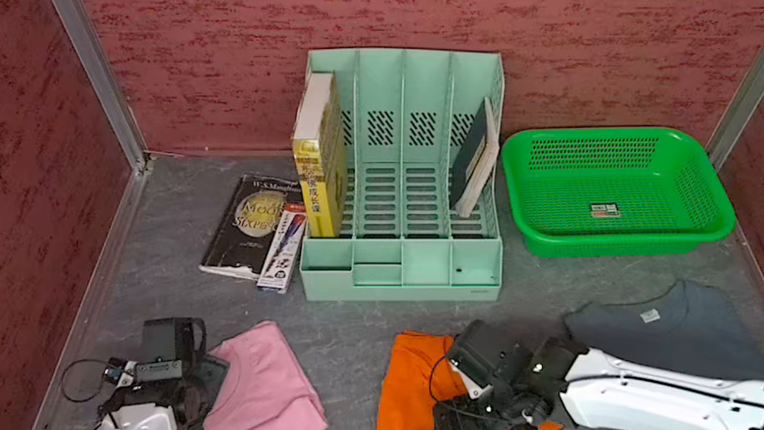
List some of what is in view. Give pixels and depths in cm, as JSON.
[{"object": "green plastic basket", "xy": [573, 193], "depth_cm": 117.1}, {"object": "black book with gold emblem", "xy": [239, 243], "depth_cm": 106.8}, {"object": "white red blue booklet", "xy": [284, 245], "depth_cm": 104.7}, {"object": "thin book in organizer", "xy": [475, 164], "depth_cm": 103.2}, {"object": "mint green file organizer", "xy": [423, 158], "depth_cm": 117.2}, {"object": "yellow book", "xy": [322, 158], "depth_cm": 89.7}]
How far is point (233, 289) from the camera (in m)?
1.031
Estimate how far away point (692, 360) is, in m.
0.967
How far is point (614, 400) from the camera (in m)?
0.551
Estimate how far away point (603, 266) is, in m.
1.067
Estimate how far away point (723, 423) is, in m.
0.476
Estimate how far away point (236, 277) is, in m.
1.049
